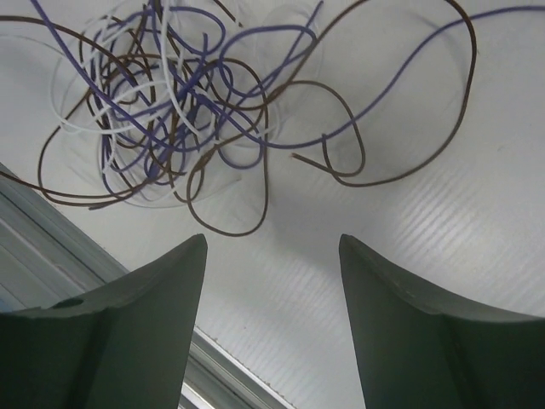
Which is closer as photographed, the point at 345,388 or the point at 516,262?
the point at 516,262

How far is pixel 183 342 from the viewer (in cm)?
11.8

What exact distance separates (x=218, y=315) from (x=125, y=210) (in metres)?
0.098

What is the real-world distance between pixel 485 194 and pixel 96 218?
0.251 m

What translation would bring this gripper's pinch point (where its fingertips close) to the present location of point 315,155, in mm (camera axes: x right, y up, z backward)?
(26, 47, -52)

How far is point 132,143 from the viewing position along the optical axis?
0.228 m

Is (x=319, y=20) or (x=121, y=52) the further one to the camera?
(x=121, y=52)

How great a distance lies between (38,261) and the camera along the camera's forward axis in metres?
0.257

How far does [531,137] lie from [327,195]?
0.111 meters

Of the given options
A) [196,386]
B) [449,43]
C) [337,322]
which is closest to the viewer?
[449,43]

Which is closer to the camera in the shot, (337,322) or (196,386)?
(337,322)

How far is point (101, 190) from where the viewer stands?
23.8cm

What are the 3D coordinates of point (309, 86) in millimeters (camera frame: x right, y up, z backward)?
(21, 70, -198)

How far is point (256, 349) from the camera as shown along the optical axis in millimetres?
223

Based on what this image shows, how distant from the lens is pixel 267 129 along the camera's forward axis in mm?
206

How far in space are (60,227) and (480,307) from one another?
0.888 feet

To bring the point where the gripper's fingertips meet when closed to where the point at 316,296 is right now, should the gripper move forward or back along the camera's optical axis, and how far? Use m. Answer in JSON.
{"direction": "forward", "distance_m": 0.061}

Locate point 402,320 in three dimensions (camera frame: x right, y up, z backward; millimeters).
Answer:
(31, -28, -80)

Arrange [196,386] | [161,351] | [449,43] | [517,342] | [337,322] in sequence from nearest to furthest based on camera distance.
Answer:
[517,342] < [161,351] < [449,43] < [337,322] < [196,386]

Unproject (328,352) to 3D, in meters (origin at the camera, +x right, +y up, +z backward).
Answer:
(0.034, -0.094, -0.212)

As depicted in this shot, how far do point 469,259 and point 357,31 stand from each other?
0.143 m

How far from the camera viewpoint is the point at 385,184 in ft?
0.637

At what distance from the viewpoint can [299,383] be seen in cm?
21.9

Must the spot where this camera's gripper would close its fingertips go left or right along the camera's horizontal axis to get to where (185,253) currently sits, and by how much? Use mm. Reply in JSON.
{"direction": "left", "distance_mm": 32}

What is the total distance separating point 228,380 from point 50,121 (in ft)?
0.734

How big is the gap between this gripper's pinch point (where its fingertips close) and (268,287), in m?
0.076

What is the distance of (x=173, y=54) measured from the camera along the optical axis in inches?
8.33
